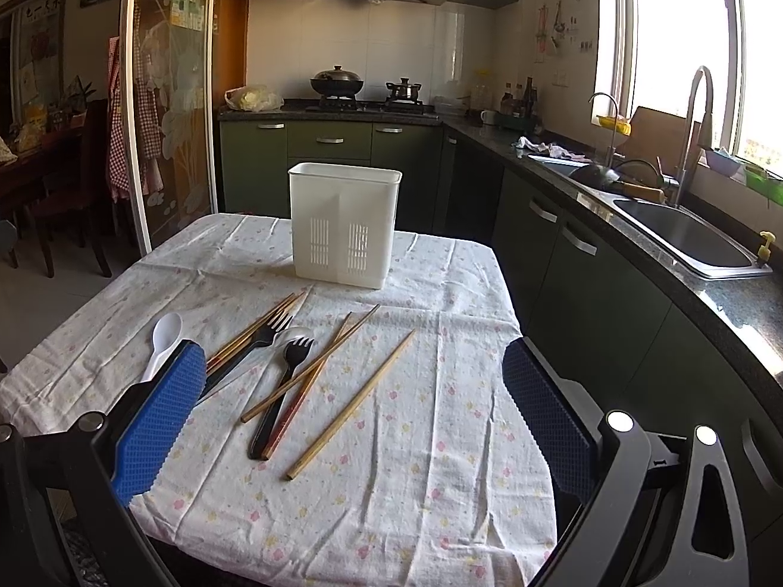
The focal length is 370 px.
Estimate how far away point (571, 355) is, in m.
0.685
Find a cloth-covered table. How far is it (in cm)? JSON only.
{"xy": [412, 506], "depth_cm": 22.8}
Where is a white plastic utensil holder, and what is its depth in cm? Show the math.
Location: (344, 223)
Edge pixels: (332, 282), (345, 165)
Size in the image = sqrt((345 - 332)**2 + (282 - 165)**2) = 118 px
True size ~ 16.5 cm
Distance = focal length * true size / size in the image = 370 * 16.5 / 118 = 51.7 cm
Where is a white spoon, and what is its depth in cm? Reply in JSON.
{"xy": [164, 340], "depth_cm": 38.2}
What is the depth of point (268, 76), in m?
2.292
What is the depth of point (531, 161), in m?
1.044
